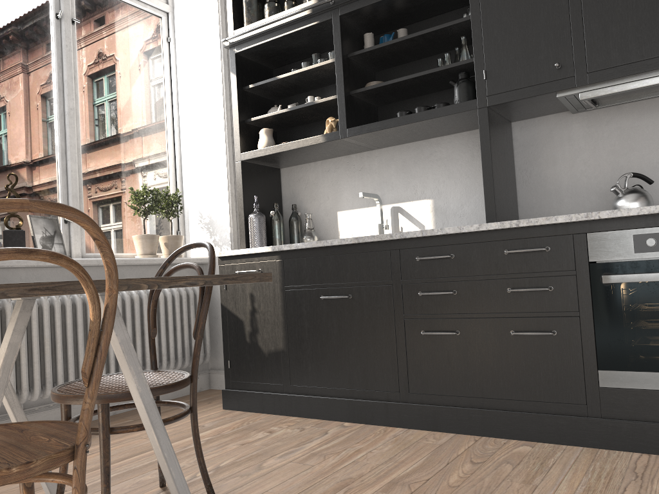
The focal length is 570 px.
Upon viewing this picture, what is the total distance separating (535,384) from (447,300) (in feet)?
1.73

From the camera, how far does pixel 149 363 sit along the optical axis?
11.5ft

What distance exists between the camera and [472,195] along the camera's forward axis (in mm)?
3222

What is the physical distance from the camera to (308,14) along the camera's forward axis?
3.32 meters

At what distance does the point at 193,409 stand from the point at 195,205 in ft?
8.32

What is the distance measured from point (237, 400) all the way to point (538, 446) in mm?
1730

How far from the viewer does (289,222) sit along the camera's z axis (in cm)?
376

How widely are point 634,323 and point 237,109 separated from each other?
8.47ft

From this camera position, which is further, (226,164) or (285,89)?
(226,164)

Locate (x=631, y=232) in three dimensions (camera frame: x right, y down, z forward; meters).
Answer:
(1.18, -0.08, 2.24)

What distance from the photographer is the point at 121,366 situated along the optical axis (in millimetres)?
1522

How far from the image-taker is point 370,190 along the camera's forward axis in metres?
3.59

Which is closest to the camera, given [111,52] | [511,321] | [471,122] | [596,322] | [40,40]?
[596,322]

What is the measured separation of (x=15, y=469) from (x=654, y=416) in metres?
2.17

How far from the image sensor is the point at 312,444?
2.59 m

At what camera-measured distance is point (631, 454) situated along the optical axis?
220 cm

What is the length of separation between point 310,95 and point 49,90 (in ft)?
5.37

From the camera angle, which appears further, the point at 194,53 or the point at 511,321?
the point at 194,53

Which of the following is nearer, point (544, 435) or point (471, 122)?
point (544, 435)

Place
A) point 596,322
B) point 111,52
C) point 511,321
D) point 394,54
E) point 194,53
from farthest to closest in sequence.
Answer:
point 194,53
point 111,52
point 394,54
point 511,321
point 596,322

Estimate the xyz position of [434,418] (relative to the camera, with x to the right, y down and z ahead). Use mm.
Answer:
(493, 781, 2675)

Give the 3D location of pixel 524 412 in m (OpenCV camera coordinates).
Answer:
(0.84, 0.69, 2.46)

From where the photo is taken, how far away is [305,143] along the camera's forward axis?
3363 millimetres
